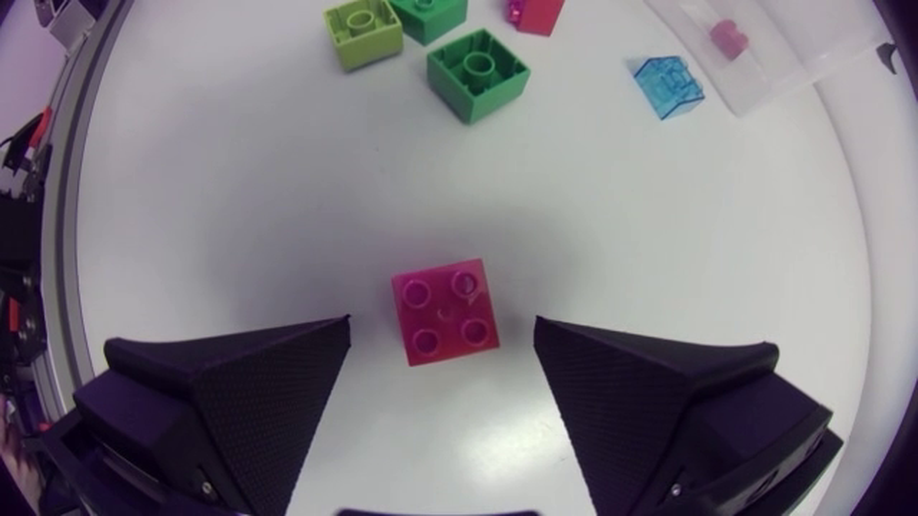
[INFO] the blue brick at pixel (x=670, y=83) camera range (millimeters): 130
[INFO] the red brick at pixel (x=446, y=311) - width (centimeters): 3.2
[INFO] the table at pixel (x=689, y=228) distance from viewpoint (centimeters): 13.6
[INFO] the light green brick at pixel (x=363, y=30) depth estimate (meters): 0.127
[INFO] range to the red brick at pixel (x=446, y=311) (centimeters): 10.7
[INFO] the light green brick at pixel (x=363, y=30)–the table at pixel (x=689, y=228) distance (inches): 7.5
